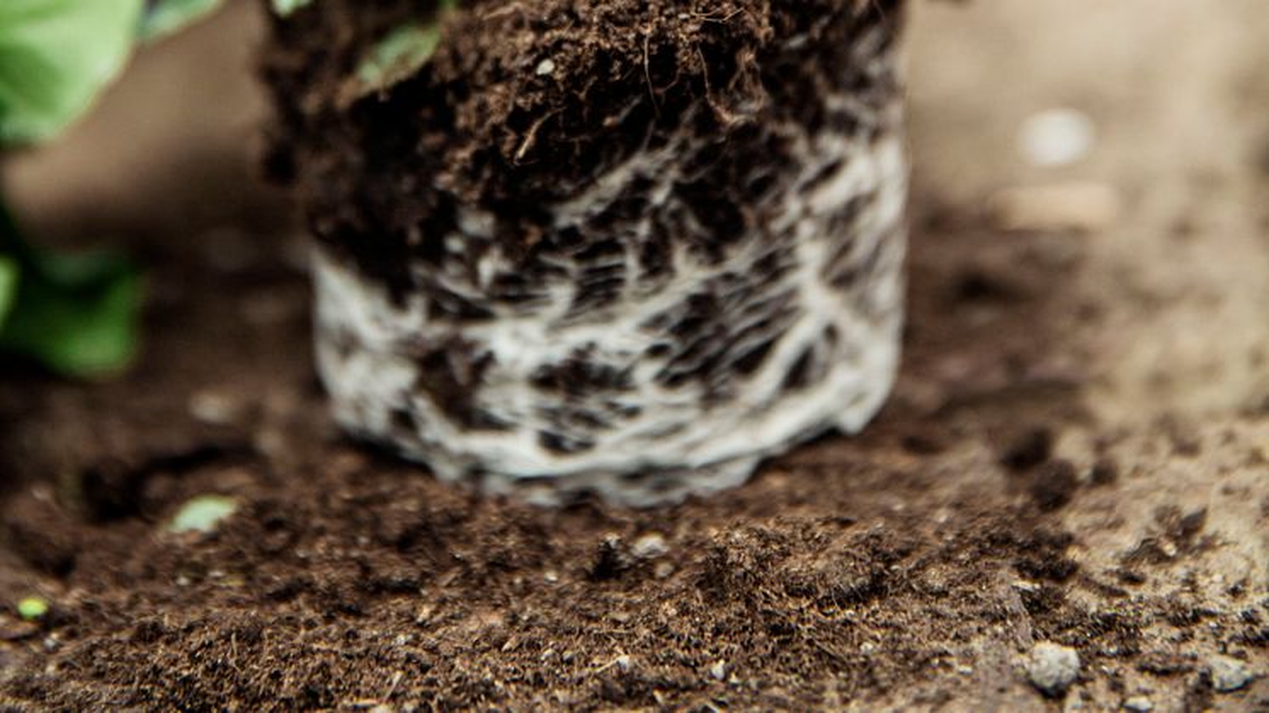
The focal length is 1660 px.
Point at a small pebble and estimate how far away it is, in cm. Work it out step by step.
Pixel: (1057, 138)
Endpoints: (1019, 145), (1096, 131)
Span in pixels = √((1096 - 1019)² + (145 - 131)²) = 78 px
Physical span ≈ 1.6 cm
Depth = focal length × physical span / span in pixels = 1660 × 1.6 / 78 = 34.1 cm
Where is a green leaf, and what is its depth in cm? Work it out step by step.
Pixel: (398, 57)
Endpoints: (359, 87), (439, 26)
Span in pixels = √((439 - 359)² + (87 - 26)²) = 101 px
Physical span ≈ 1.4 cm
Depth = focal length × physical span / span in pixels = 1660 × 1.4 / 101 = 23.0 cm
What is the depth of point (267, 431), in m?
0.274
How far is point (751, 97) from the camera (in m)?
0.227
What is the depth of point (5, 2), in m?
0.251
